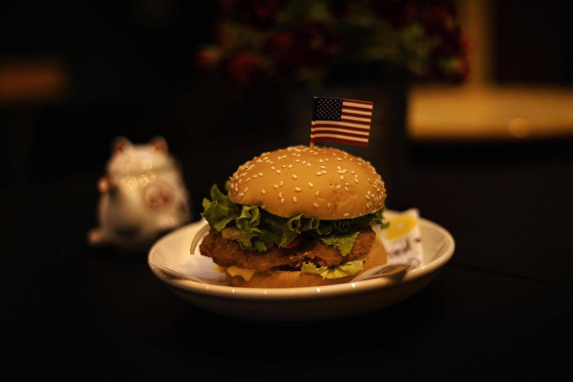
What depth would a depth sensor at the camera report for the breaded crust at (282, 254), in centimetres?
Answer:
48.9 centimeters
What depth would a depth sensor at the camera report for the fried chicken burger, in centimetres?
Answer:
47.4 centimeters
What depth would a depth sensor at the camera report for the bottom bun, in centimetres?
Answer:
48.2 centimeters
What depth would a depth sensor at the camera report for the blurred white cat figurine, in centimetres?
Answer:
61.4 centimeters
